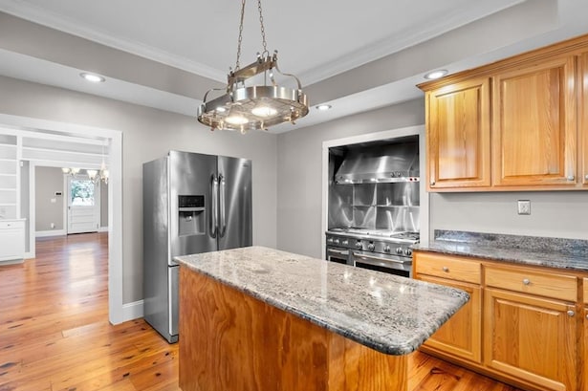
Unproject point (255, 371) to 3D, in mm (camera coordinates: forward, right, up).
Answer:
(1354, -176, -812)

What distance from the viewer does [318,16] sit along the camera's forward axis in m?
2.26

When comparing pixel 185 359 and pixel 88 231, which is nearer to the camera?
pixel 185 359

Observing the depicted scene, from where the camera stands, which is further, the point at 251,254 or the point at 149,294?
the point at 149,294

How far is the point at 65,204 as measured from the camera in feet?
33.2

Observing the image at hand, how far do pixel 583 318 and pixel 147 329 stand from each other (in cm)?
357

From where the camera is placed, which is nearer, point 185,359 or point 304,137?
point 185,359

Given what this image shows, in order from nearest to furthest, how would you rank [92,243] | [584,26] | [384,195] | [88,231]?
1. [584,26]
2. [384,195]
3. [92,243]
4. [88,231]

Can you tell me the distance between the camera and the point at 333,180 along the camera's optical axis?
3.99 metres

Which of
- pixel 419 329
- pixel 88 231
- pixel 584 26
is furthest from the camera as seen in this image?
pixel 88 231

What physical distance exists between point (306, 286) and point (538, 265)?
162 centimetres

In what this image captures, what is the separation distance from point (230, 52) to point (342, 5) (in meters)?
1.14

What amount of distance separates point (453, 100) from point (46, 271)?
22.1 feet

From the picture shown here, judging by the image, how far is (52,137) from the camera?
22.9 feet

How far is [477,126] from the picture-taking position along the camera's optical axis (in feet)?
7.90

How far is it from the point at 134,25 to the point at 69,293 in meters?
3.75

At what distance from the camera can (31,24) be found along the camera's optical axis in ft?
7.15

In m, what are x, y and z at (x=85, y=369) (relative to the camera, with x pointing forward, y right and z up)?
(2.32, -1.66, -1.39)

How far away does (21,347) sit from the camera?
2630 mm

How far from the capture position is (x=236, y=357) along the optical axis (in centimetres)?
147

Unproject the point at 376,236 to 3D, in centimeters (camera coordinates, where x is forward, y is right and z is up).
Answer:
(319, 89, -44)

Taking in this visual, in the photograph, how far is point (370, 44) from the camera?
2639 millimetres

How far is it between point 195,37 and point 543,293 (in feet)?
10.6
